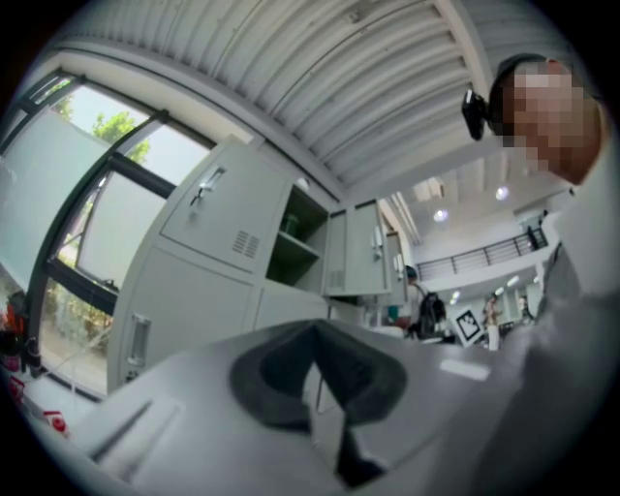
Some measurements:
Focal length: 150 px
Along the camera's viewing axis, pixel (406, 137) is 111.5 cm out.
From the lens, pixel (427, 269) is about 529.0 cm away.
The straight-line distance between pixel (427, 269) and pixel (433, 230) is 175.0 cm.
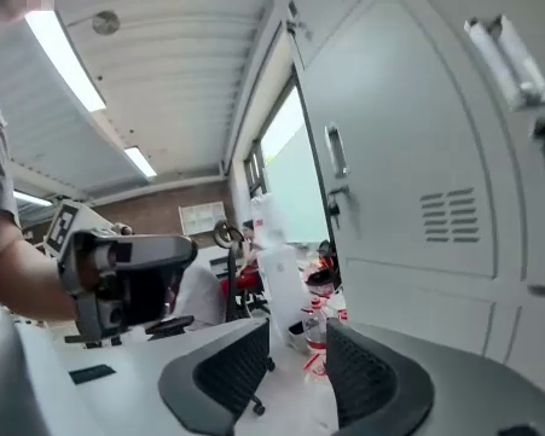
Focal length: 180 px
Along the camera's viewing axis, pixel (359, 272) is 31.2 cm out.
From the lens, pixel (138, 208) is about 415.4 cm away.
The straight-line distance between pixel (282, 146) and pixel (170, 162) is 286.9 cm.
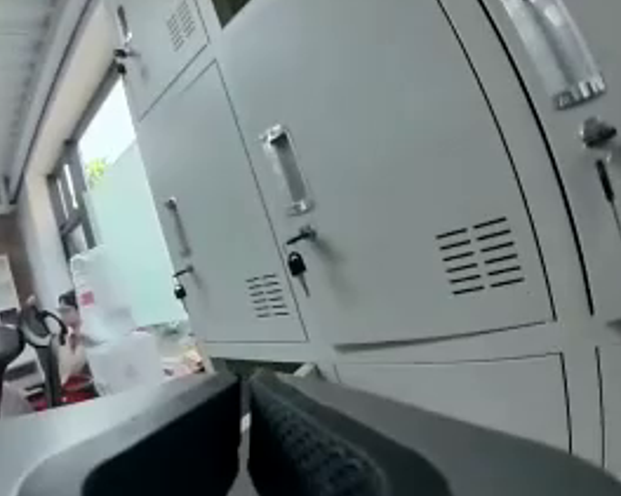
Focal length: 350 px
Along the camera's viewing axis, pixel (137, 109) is 60.0 cm out.
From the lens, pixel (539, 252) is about 29.1 cm away.
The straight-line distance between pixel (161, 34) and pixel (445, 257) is 56.2 cm.
